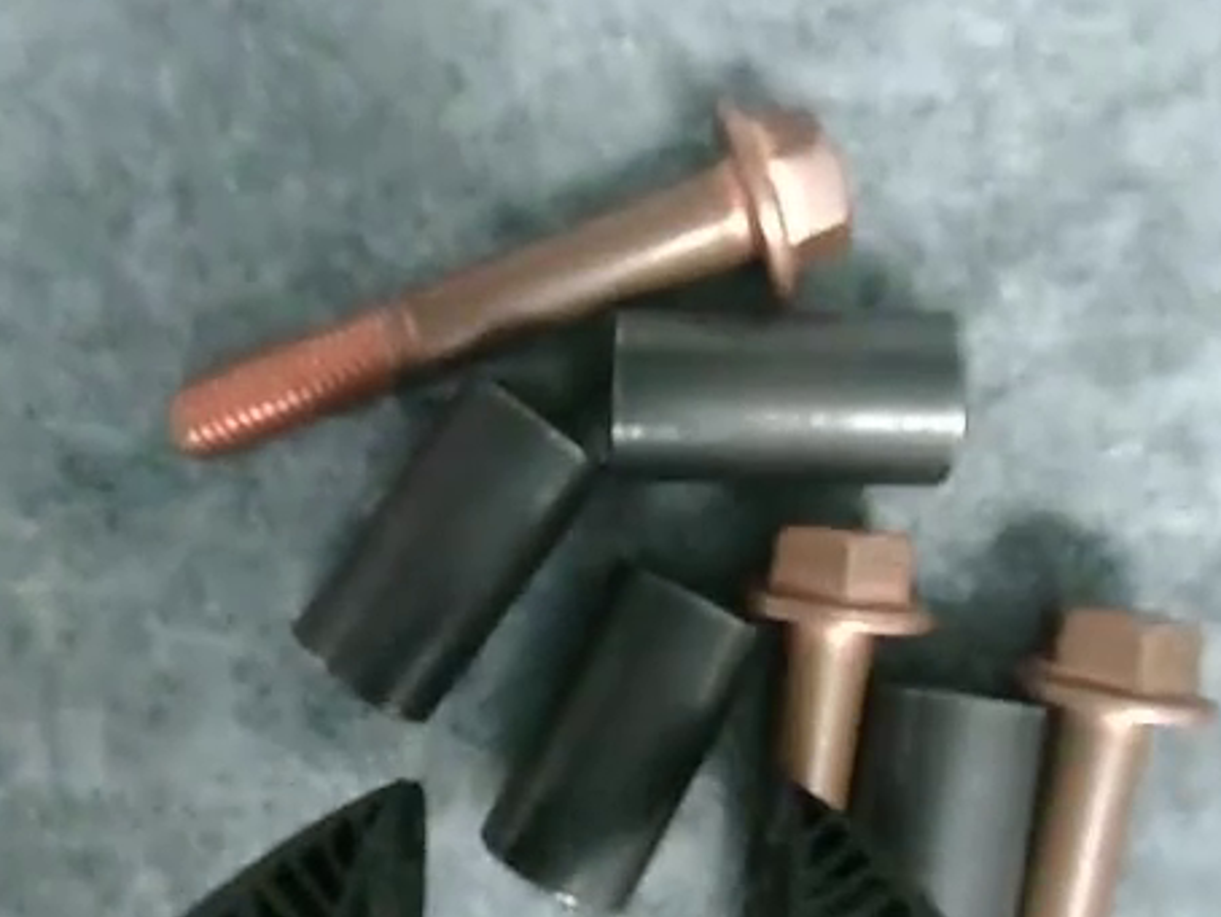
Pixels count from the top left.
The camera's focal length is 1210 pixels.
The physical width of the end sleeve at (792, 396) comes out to 1.5 centimetres.
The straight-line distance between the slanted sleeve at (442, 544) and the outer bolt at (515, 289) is 2.7 centimetres.
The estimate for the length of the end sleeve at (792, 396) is 3.3 centimetres.
